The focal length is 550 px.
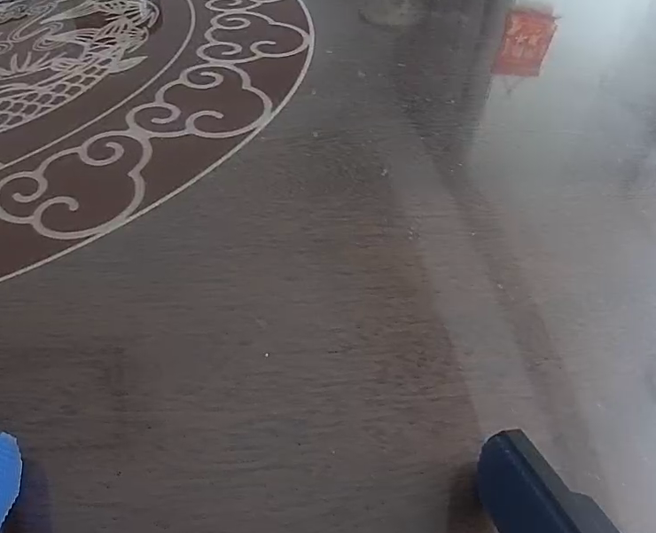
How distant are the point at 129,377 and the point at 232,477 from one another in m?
0.035

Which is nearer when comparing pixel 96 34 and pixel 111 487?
pixel 111 487

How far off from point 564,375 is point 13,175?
18.1 centimetres

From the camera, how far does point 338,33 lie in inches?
9.48

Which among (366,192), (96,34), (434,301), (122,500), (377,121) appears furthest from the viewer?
(96,34)

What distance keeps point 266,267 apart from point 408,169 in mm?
64

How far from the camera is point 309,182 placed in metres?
0.171

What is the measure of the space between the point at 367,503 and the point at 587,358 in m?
0.076

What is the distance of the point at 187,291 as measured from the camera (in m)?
0.140

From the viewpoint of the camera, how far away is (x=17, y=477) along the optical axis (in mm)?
97

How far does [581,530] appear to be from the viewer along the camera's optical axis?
7.6 cm

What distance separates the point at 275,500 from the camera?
0.109 meters

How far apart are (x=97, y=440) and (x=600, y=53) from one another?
1.030ft

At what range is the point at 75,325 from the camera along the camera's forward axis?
0.128 metres

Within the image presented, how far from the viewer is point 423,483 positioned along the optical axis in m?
0.115

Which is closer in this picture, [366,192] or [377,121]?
[366,192]

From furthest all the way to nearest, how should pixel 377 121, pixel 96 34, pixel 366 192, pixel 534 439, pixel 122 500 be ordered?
pixel 96 34
pixel 377 121
pixel 366 192
pixel 534 439
pixel 122 500

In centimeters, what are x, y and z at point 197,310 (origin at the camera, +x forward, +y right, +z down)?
(13.6, -3.3, 1.1)

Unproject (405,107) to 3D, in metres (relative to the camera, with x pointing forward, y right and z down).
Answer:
(0.205, 0.031, -0.061)

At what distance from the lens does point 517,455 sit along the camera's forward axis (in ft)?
0.329

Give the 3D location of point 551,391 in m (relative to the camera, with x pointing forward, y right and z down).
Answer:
(0.133, 0.060, 0.032)

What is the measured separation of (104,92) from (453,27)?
0.178m
